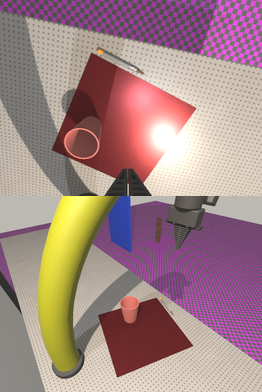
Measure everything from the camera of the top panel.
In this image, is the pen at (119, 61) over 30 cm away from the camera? yep
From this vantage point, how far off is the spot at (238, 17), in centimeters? It's 109.9 cm away.
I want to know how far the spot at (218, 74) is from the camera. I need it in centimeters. 37.4 cm or so.
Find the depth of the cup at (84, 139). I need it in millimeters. The camera is 387 mm from the cup at (84, 139).
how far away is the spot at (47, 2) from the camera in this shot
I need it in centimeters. Roughly 109.6 cm.
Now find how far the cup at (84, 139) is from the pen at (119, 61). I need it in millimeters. About 187 mm, straight-line.
